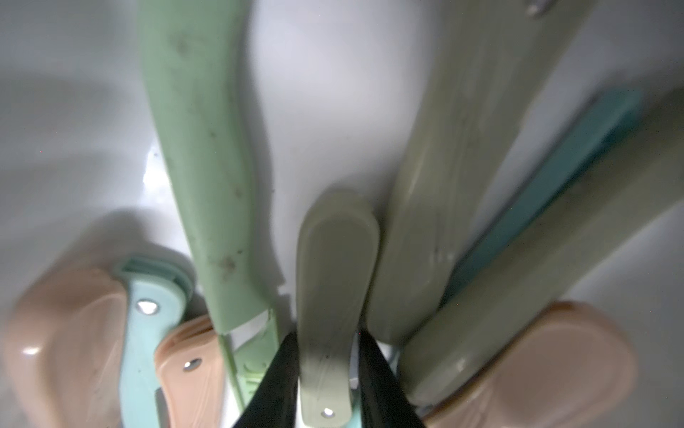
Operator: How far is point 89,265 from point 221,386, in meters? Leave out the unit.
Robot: 0.059
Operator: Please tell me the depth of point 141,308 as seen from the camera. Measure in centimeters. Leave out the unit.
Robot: 7.4
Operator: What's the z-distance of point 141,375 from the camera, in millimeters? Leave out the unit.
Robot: 85
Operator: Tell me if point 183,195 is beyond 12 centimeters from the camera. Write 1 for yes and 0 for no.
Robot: 0
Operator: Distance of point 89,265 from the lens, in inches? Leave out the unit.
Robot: 3.0
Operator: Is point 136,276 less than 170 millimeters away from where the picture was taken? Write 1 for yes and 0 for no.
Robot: 1
